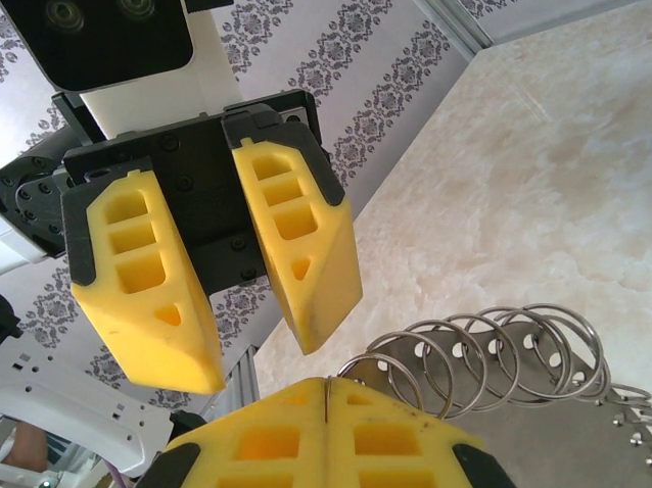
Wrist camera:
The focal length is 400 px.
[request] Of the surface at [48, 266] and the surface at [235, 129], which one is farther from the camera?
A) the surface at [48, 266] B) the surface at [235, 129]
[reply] A) the surface at [48, 266]
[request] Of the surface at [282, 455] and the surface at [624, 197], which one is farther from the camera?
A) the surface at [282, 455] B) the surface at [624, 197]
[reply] B) the surface at [624, 197]
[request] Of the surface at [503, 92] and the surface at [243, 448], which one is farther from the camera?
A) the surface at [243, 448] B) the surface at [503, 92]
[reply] B) the surface at [503, 92]
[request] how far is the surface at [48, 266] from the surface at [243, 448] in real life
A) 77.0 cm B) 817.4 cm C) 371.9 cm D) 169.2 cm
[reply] A) 77.0 cm
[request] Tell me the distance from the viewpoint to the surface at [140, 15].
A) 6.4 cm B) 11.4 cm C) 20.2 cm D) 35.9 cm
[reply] B) 11.4 cm
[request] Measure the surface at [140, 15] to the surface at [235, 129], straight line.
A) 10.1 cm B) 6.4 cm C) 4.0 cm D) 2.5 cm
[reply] C) 4.0 cm
